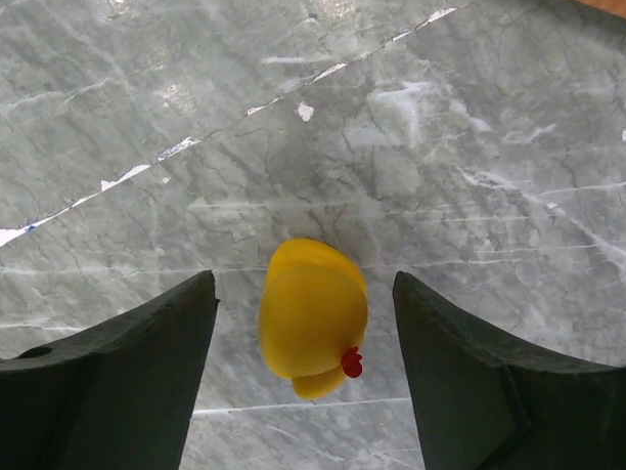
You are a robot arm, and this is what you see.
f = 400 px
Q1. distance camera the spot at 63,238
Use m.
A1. That's 0.170 m.

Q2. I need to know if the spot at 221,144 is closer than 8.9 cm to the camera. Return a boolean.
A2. False

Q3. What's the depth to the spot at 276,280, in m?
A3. That's 0.134 m.

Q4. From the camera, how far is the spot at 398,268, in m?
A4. I'd estimate 0.171 m.

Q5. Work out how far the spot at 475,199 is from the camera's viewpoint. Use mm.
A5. Approximately 159 mm.

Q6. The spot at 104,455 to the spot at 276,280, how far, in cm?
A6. About 7.0 cm apart.

